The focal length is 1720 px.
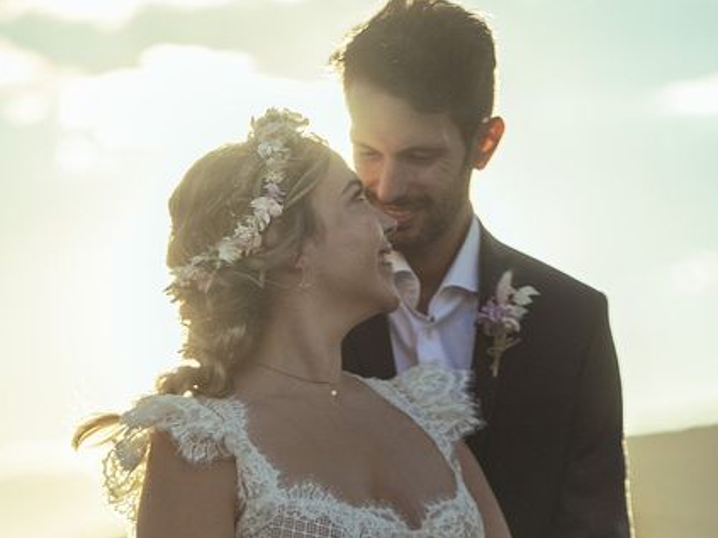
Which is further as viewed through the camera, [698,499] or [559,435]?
[698,499]

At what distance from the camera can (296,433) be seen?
4960mm

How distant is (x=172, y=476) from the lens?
15.6ft

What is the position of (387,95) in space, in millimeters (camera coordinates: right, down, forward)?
(108, -647, 6421)

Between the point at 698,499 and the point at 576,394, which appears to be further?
the point at 698,499

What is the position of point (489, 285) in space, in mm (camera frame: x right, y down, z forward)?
(505, 66, 6634)

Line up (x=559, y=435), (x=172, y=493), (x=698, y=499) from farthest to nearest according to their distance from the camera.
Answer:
(x=698, y=499) > (x=559, y=435) > (x=172, y=493)

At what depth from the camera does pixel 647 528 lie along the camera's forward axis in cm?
4309

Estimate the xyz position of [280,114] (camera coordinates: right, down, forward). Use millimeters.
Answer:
(-244, -482, 5367)

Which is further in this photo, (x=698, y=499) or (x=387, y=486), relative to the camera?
(x=698, y=499)

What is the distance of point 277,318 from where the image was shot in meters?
5.13

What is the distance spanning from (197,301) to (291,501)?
2.36ft

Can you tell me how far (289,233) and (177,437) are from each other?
74 centimetres

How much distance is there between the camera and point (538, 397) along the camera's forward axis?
6522 mm

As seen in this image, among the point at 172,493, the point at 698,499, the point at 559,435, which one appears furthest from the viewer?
the point at 698,499

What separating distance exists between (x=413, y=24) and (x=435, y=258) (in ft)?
3.01

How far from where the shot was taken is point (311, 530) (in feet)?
15.8

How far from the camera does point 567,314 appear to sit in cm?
666

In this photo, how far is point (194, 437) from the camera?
15.7 ft

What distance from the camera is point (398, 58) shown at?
21.2 ft

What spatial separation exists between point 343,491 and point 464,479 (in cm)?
62

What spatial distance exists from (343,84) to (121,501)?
2.15 m

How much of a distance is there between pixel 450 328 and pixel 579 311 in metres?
0.51
